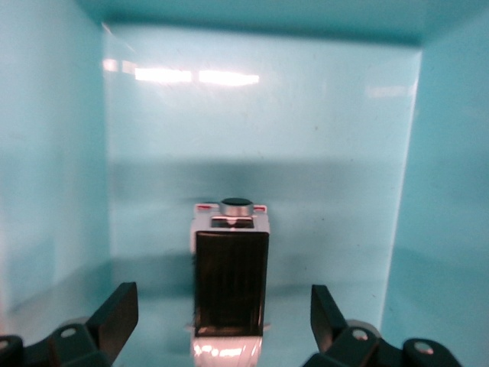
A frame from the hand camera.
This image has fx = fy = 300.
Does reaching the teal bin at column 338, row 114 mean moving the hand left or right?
Right!
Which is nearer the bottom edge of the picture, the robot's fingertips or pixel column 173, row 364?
Pixel column 173, row 364 is closer to the bottom edge than the robot's fingertips.
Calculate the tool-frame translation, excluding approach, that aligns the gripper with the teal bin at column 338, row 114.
Go 7.8 cm right and 10.4 cm up.
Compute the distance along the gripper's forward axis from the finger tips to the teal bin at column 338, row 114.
That'd be 6.2 cm.
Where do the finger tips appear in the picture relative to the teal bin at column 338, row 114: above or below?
The finger tips appear below the teal bin at column 338, row 114 in the picture.
